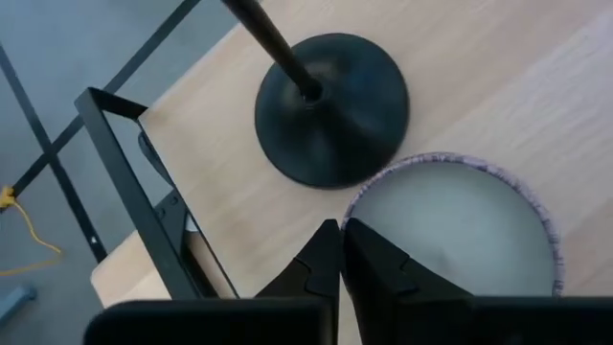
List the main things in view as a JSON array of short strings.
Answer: ["black round base with a pole", "pale round dish with a patterned rim", "light wooden tabletop", "black metal frame", "yellow cord", "black gripper"]
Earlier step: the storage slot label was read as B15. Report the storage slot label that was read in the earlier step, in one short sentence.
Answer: The storage slot label was B15.
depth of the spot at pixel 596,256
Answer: 9.8 cm
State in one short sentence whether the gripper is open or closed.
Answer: The gripper looks closed, with its black fingers close together.
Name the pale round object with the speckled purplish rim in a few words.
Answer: a plate or shallow bowl
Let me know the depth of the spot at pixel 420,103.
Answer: 11.7 cm
